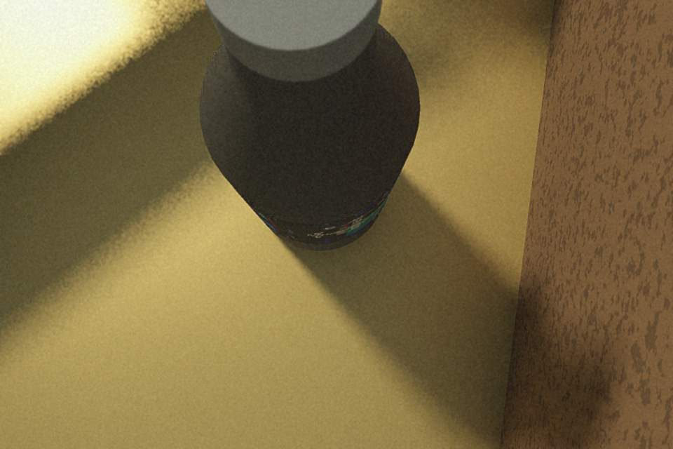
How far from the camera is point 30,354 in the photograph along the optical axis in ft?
1.124

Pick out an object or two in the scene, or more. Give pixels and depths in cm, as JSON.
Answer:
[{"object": "bottle", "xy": [309, 114], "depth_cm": 15.8}]

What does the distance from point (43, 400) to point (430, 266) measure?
0.585ft

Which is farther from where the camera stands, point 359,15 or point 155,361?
point 155,361

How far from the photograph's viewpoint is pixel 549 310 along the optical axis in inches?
11.47

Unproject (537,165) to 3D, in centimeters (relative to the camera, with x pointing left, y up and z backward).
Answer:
(-8.8, 2.6, -34.5)

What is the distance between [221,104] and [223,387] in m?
0.184

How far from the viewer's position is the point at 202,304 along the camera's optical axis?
0.345 meters

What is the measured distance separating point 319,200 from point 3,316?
0.206 metres

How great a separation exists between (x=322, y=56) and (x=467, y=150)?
0.236 m

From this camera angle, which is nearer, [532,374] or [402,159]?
[402,159]

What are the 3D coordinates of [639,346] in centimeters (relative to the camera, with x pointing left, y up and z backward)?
(-7.8, -3.1, -20.2)

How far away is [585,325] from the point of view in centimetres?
24.9

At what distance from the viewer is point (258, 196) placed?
0.677 ft

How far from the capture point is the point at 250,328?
1.128 ft

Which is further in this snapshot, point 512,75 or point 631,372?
point 512,75

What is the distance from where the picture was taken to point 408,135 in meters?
0.206

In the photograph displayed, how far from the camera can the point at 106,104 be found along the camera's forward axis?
0.354 meters
